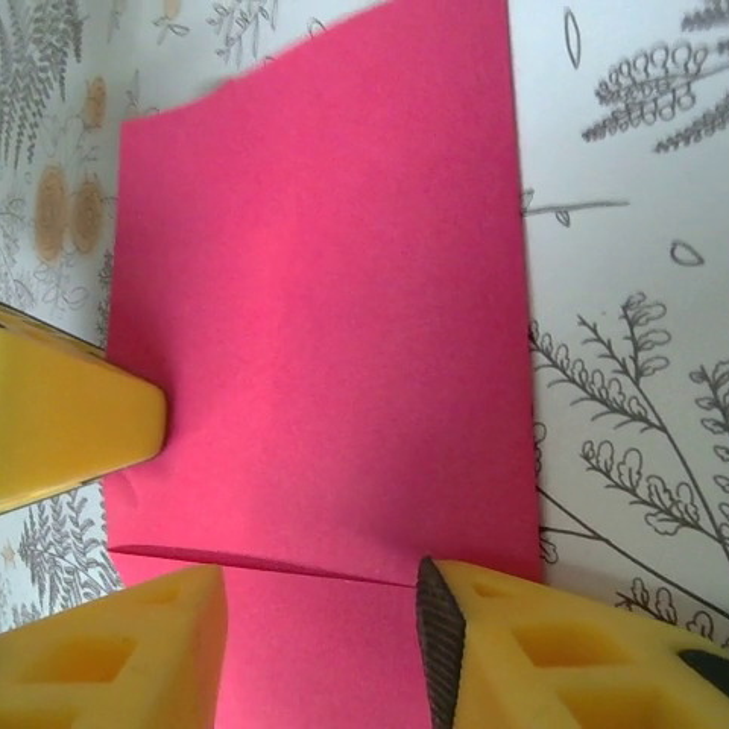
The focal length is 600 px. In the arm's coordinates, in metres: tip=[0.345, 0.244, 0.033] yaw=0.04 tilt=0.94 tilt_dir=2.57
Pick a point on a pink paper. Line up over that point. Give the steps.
Pink paper: pixel (319, 289)
Where the gripper would land: (399, 566)
Gap right in the picture ≈ -0.016 m
Gap up in the picture ≈ 0.052 m
Picture right, in the arm's axes = (cos(yaw), sin(yaw)) = (cos(0.04), sin(0.04)) = (0.999, 0.040)
Picture up, in the arm's axes = (-sin(yaw), cos(yaw)) = (-0.040, 0.999)
Move = gap right · picture right + gap up · picture up = -0.016 · (0.999, 0.040) + 0.052 · (-0.040, 0.999) = (-0.018, 0.051) m
Target = tip + move = (0.345, 0.244) + (-0.018, 0.051) = (0.327, 0.295) m
Length of the move = √((-0.018)² + 0.051²) = 0.054 m
Already lined up (within 0.02 m)? 0.054 ≥ 0.02, so no
